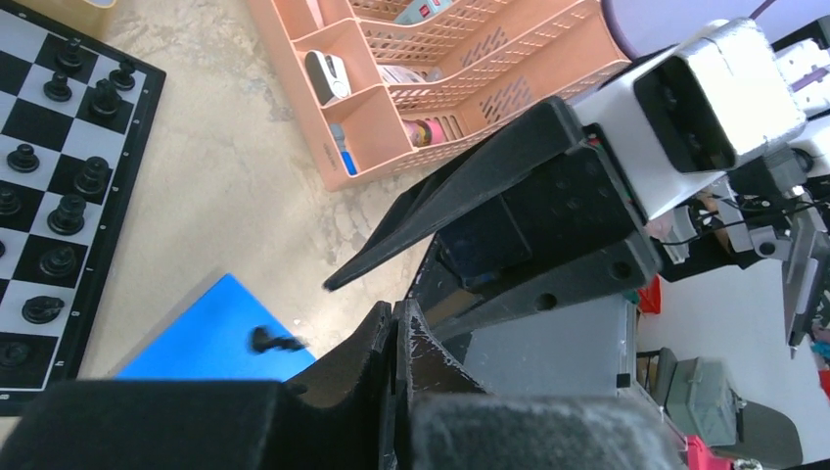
* **the pawn at pixel (x=65, y=220) span:** 0.03 metres.
* **the pawn at pixel (x=65, y=220) depth from viewpoint:** 0.27 metres.
* **camera-to-board at pixel (x=70, y=132) distance:** 0.30 metres.
